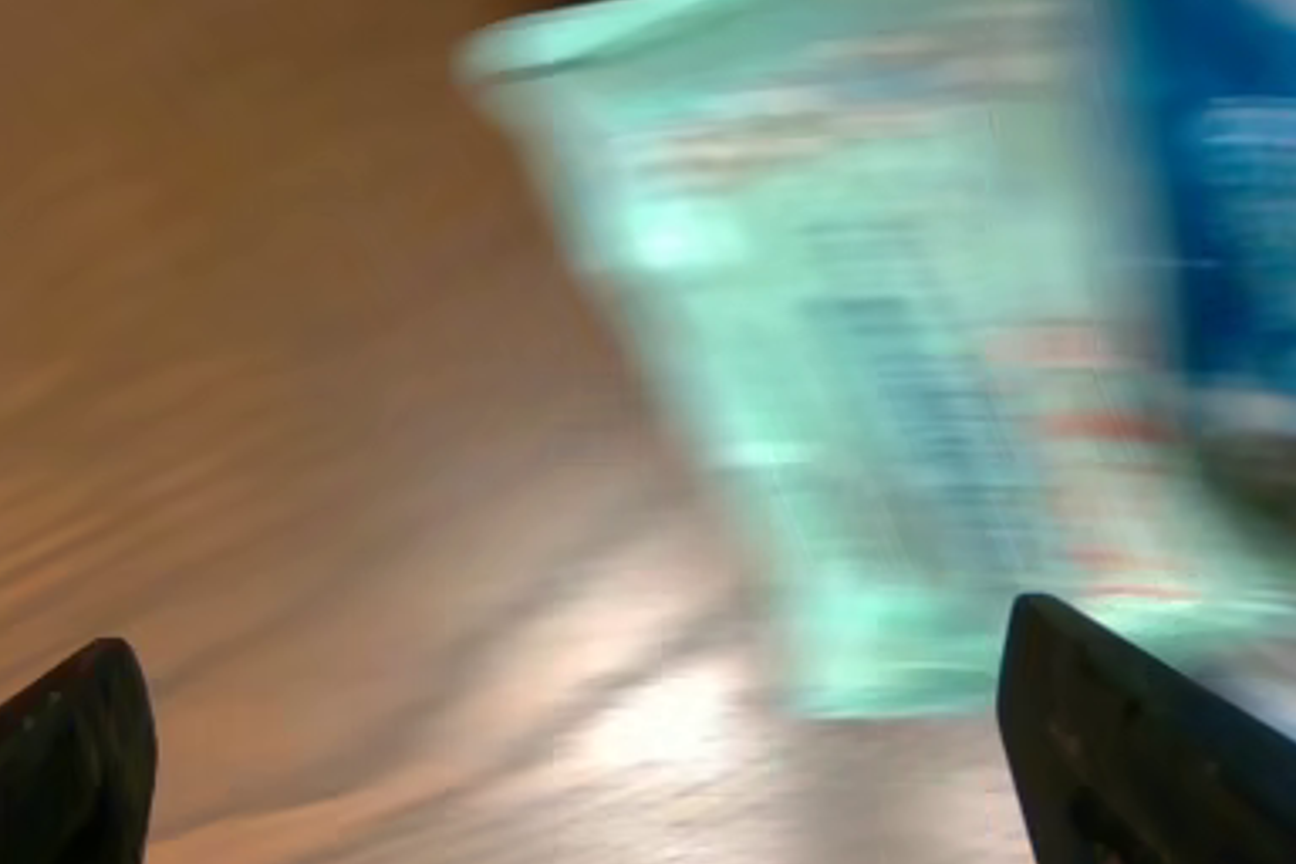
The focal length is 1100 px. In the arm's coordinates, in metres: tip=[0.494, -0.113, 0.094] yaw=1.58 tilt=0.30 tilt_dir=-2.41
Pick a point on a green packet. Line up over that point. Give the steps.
Green packet: pixel (818, 126)
Spot straight below the gripper: (662, 393)
Offset right in the picture ≈ 0.023 m
Offset up in the picture ≈ 0.048 m
Picture right, in the arm's axes = (cos(yaw), sin(yaw)) = (cos(1.58), sin(1.58)) = (-0.009, 1.000)
Picture up, in the arm's axes = (-sin(yaw), cos(yaw)) = (-1.000, -0.009)
Move = offset right * picture right + offset up * picture up = 0.023 * (-0.009, 1.000) + 0.048 * (-1.000, -0.009) = (-0.048, 0.023) m
Goal = tip + move = (0.494, -0.113) + (-0.048, 0.023) = (0.446, -0.090) m
Distance to move = sqrt((-0.048)^2 + 0.023^2) = 0.053 m
Lined up already (within 0.02 m)? 0.053 >= 0.02, so no
